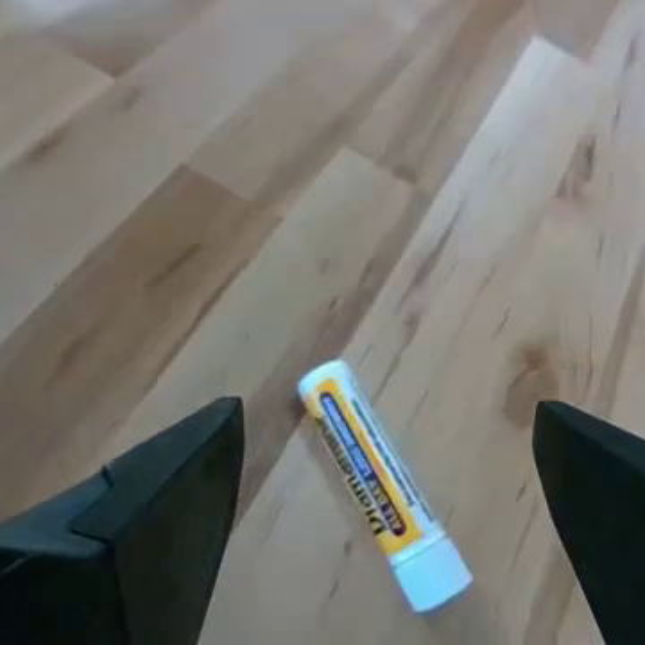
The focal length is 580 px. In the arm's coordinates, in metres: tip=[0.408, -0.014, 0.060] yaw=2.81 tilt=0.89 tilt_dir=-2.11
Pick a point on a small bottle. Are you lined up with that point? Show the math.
Small bottle: pixel (434, 576)
Going straight down, the gripper lands at: (323, 511)
Offset right in the picture ≈ 0.031 m
Offset up in the picture ≈ -0.018 m
Picture right, in the arm's axes = (cos(yaw), sin(yaw)) = (cos(2.81), sin(2.81)) = (-0.946, 0.326)
Picture up, in the arm's axes = (-sin(yaw), cos(yaw)) = (-0.326, -0.946)
Move = offset right × picture right + offset up × picture up = 0.031 × (-0.946, 0.326) + (-0.018) × (-0.326, -0.946) = (-0.023, 0.027) m
Target = tip + move = (0.408, -0.014) + (-0.023, 0.027) = (0.385, 0.013) m
Length of the move = √((-0.023)² + 0.027²) = 0.035 m
Lined up (within 0.02 m)? 0.035 ≥ 0.02, so no
